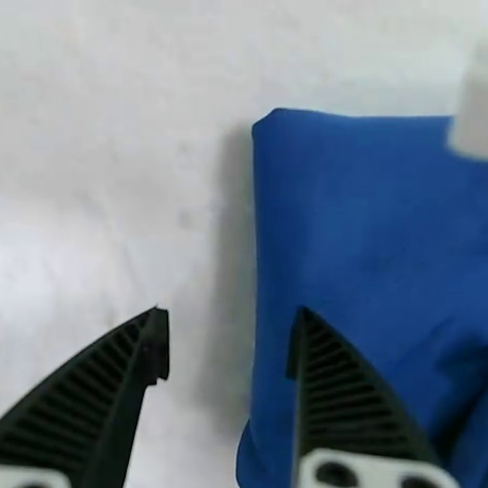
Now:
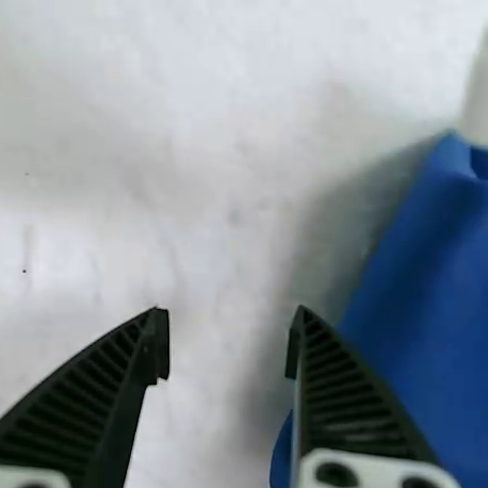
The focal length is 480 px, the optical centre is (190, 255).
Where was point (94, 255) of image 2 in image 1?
[49, 263]
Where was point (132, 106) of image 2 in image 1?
[73, 116]
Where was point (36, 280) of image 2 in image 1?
out of view
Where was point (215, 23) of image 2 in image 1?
[146, 33]
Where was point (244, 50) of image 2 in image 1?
[176, 57]
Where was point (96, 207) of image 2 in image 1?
[47, 216]
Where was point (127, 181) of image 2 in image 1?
[75, 190]
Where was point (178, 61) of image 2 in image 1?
[113, 71]
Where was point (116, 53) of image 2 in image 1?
[52, 67]
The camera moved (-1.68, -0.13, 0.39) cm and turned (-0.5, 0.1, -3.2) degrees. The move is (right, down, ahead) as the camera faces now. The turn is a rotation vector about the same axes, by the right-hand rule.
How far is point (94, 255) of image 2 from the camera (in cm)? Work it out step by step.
Same point in image 1: (49, 263)
Lens distortion: small
Corrected for the turn = (49, 263) rotated by (0.5, -0.1, 3.2) degrees = (48, 251)
Disparity in x = 48 - 94 = -46 px
Pixels from centre = 48 - 190 = -142 px
Depth = (focal length * move right - pixels from centre * move ahead) / disparity = (480 * (-1.68) - (-142) * 0.39) / (-46) = (-806.4 - (-55.38)) / (-46) = -751.02 / (-46) = 16.3 cm
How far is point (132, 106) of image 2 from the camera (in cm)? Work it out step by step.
Same point in image 1: (73, 116)
Lens distortion: small
Corrected for the turn = (73, 116) rotated by (0.5, -0.1, 3.2) degrees = (80, 105)
Disparity in x = 80 - 132 = -52 px
Pixels from centre = 80 - 190 = -110 px
Depth = (focal length * move right - pixels from centre * move ahead) / disparity = (480 * (-1.68) - (-110) * 0.39) / (-52) = (-806.4 - (-42.9)) / (-52) = -763.5 / (-52) = 14.7 cm
